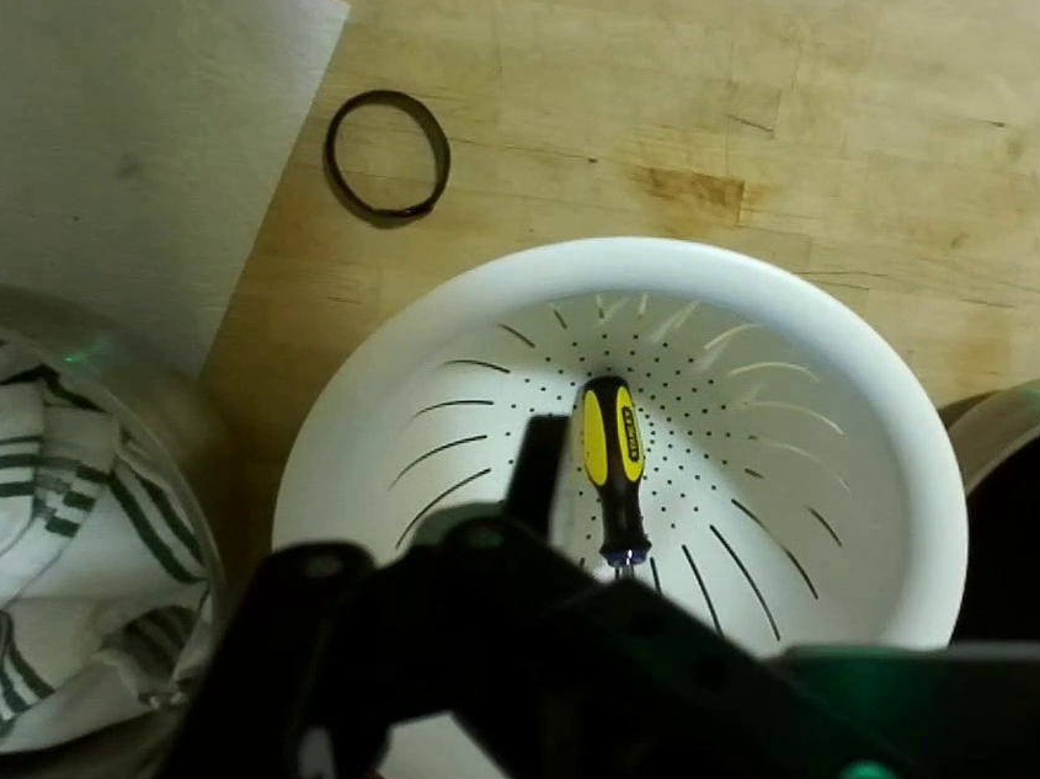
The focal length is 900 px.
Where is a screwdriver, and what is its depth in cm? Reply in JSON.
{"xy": [611, 439], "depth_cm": 44.3}
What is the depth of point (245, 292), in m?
0.451
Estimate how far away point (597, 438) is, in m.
0.445
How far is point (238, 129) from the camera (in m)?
0.428
